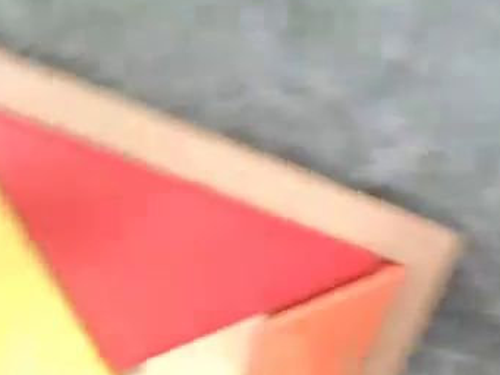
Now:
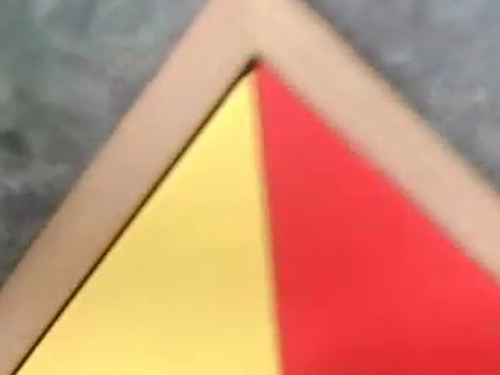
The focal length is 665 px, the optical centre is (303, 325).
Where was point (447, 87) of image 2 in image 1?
[122, 55]
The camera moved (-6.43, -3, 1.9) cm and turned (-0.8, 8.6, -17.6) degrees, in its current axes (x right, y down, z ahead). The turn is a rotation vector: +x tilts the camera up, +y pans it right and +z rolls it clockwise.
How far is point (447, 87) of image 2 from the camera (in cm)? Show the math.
Same point in image 1: (122, 55)
Lens distortion: small
Without the rotation = (122, 55) rotated by (0.8, -8.6, 17.6) degrees = (108, -28)
Parallax in x = 108 - 447 = -339 px
Pixels from centre = 108 - 303 = -195 px
Depth = (focal length * move right - pixels from centre * move ahead) / parallax = (665 * (-6.43) - (-195) * 1.9) / (-339) = (-4275.95 - (-370.5)) / (-339) = -3905.45 / (-339) = 11.5 cm
